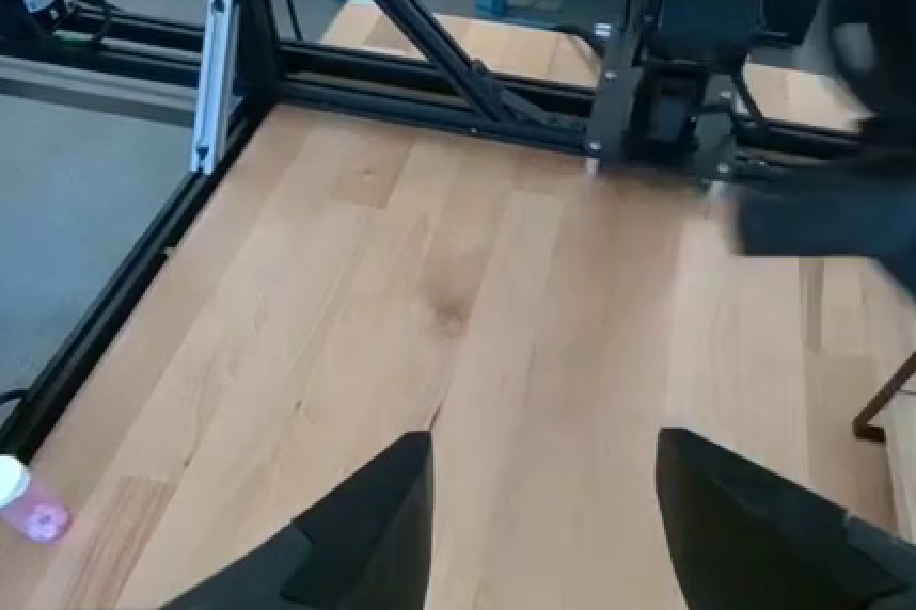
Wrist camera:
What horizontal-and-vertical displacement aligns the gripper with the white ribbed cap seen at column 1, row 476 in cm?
Left by 26.3 cm; down by 13.4 cm.
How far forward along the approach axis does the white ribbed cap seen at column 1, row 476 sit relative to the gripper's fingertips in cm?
21.1 cm.
